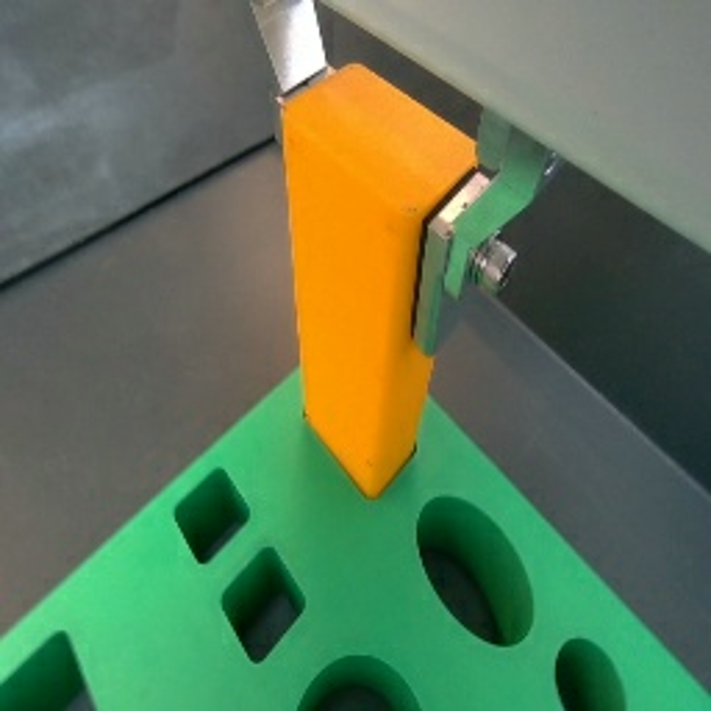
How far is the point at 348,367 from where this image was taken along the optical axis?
0.521 feet

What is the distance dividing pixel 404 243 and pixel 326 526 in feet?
0.39

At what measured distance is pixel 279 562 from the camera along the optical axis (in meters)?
0.20

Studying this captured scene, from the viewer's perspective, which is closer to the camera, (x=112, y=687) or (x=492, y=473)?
(x=112, y=687)

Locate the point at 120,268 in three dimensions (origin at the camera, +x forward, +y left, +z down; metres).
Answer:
(0.345, 0.182, -0.052)

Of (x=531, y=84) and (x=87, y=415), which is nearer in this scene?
(x=531, y=84)

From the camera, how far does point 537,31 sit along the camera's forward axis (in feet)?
0.23

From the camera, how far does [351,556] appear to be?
0.19 m

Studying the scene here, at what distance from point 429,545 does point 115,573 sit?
0.15 meters

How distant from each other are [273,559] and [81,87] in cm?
33.7

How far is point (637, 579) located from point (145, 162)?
0.43 m

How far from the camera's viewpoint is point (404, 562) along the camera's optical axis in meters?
0.19

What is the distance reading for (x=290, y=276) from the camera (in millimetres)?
344

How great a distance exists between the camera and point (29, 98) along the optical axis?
0.34 meters

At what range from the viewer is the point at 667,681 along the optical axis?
16.9cm

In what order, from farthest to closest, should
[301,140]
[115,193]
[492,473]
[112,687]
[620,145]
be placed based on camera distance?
[115,193] > [492,473] > [112,687] > [301,140] > [620,145]

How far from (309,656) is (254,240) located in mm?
259

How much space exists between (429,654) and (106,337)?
0.27 meters

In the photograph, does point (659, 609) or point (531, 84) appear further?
point (659, 609)

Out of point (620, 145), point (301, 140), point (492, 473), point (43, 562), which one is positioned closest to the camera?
point (620, 145)

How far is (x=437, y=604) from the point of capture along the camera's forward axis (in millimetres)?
182

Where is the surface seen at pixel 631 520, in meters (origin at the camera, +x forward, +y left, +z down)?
(0.253, -0.168, 0.073)

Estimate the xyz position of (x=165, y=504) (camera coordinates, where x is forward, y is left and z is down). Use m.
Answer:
(0.200, 0.085, 0.052)
